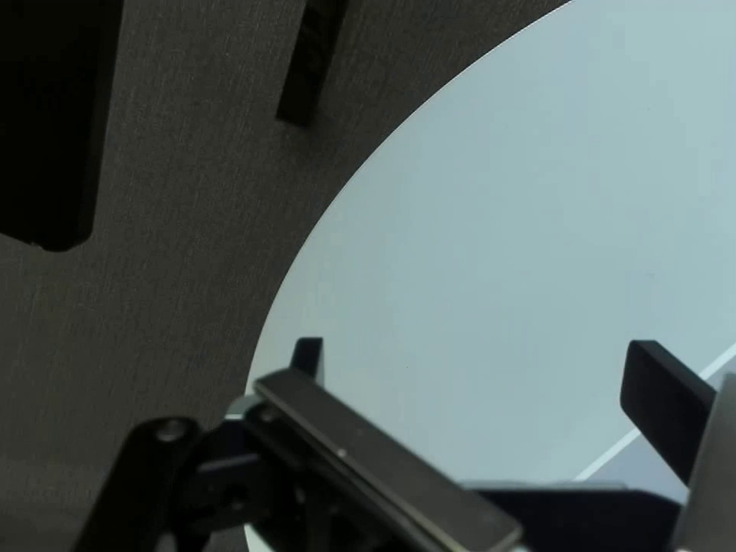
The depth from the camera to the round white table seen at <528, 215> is 15.9 inches.
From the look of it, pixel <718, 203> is 14.8 inches from the camera.
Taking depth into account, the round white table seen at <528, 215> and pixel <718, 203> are 4.8 inches apart.
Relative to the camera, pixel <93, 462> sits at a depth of 62.1 inches.
